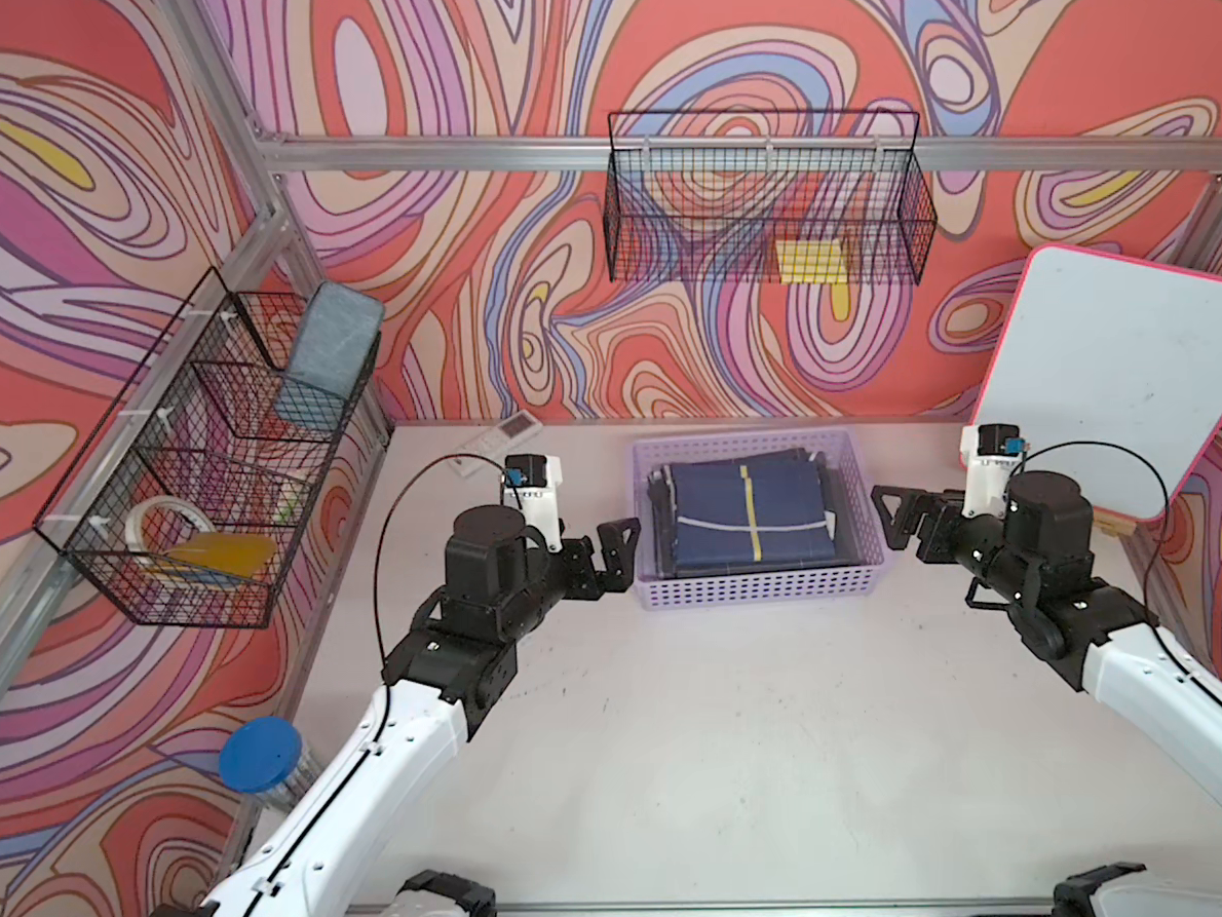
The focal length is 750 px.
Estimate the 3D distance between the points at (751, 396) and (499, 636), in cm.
73.1
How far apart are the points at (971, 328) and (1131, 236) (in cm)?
23.3
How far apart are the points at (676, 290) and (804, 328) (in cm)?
20.4
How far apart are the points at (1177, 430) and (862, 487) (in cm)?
39.0
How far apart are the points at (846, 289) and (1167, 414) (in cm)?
44.5
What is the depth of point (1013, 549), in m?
0.655
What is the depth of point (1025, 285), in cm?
91.3
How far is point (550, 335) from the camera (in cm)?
114.1
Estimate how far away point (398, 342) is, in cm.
114.2
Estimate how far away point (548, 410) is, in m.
1.230
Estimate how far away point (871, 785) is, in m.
0.868
